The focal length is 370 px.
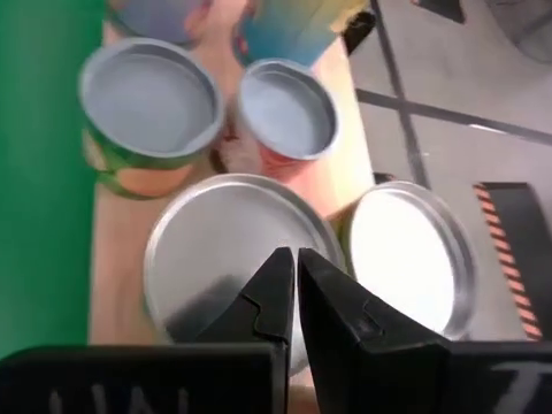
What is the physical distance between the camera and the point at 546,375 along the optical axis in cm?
3.6

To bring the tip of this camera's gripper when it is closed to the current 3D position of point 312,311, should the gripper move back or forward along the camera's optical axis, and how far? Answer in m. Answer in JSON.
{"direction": "back", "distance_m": 0.025}

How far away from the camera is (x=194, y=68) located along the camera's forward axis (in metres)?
0.174

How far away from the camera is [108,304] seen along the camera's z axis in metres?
0.174

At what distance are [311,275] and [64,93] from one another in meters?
0.225

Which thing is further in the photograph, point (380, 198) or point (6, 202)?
point (6, 202)

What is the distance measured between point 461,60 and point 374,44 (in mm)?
622

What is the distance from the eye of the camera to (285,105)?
0.678 ft

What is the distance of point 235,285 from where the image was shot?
107 millimetres

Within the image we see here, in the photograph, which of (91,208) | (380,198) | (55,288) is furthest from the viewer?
(91,208)

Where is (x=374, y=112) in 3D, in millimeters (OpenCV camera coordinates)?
(424, -410, 1634)

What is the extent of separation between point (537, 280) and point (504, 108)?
0.954 m

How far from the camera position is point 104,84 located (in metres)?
0.152

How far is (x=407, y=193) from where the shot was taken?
0.150 metres

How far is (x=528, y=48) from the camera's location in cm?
241.7

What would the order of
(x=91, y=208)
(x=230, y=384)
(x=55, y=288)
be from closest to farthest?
1. (x=230, y=384)
2. (x=55, y=288)
3. (x=91, y=208)

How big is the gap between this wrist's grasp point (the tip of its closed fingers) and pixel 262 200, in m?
0.027

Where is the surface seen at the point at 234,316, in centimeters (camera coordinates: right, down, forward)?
(-0.8, 2.0, 6.7)

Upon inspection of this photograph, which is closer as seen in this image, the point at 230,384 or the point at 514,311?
the point at 230,384

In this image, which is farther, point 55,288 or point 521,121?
point 521,121

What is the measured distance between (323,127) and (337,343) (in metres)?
0.159

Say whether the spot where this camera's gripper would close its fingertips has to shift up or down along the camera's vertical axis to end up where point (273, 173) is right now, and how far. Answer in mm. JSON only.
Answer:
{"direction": "up", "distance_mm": 37}

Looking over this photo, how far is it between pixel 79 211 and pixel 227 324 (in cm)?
18.8

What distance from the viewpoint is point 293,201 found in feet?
0.408

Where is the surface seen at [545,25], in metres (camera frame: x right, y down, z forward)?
(1.660, -1.115, 2.331)

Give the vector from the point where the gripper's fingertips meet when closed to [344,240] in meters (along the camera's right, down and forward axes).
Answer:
(0.016, -0.007, 0.022)

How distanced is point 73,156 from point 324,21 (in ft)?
0.563
